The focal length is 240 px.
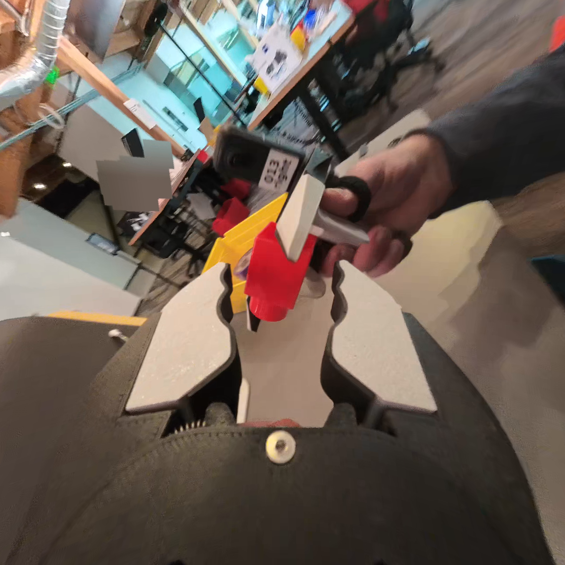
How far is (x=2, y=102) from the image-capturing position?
9.074 feet

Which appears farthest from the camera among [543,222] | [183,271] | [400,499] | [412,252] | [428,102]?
[183,271]

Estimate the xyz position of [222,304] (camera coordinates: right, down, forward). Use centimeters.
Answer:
(-2.4, 0.9, 9.6)

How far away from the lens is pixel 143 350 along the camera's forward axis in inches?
2.95

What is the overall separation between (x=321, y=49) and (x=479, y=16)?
161.2 cm

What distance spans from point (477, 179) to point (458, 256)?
11.4cm

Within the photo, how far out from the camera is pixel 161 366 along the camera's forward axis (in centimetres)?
7.0

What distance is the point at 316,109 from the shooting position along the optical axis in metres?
1.471

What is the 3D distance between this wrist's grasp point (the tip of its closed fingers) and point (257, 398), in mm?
337

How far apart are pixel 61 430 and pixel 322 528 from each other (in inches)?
16.30

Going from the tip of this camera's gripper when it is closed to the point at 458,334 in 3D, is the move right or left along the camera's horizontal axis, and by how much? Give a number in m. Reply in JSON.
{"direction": "right", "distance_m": 0.189}

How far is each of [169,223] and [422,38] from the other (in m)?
3.196

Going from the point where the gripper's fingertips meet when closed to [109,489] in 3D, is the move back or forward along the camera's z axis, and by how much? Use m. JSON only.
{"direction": "back", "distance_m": 0.099}

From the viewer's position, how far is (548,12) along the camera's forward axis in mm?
1330

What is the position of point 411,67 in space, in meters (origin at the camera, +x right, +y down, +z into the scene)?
(1.141, -1.897, 2.092)

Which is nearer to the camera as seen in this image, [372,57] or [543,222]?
[543,222]

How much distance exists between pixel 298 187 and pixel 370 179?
0.247 feet

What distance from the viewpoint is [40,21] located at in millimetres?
2628

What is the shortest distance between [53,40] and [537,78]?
4.814m

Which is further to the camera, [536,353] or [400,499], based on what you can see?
[536,353]

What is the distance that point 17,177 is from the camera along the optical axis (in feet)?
15.367

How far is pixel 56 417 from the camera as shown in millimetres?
309

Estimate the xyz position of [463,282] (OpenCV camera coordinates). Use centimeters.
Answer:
(21.1, -0.1, 27.6)

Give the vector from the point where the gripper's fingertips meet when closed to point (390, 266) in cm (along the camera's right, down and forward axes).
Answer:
(9.5, -0.3, 6.5)

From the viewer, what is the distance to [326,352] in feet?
0.246

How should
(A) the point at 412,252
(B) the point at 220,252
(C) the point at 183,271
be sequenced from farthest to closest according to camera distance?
(C) the point at 183,271 → (B) the point at 220,252 → (A) the point at 412,252

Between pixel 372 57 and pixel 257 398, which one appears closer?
pixel 257 398
